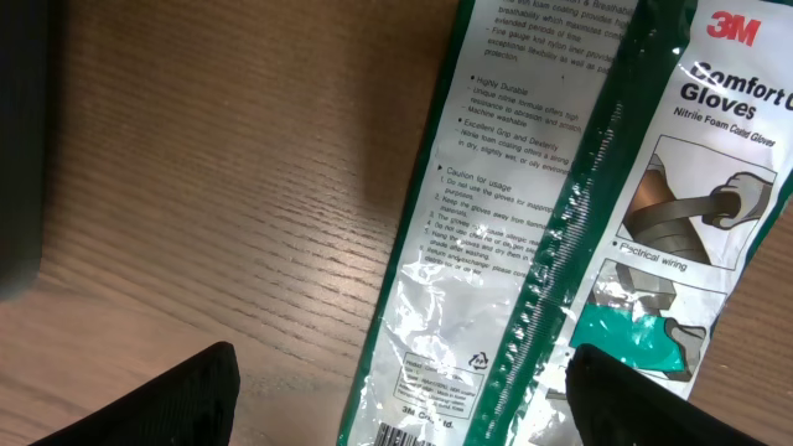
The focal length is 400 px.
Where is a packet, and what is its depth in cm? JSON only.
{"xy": [585, 227], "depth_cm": 15.3}
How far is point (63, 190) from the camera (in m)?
0.18
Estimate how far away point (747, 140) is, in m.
0.14
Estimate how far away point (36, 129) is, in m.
0.16
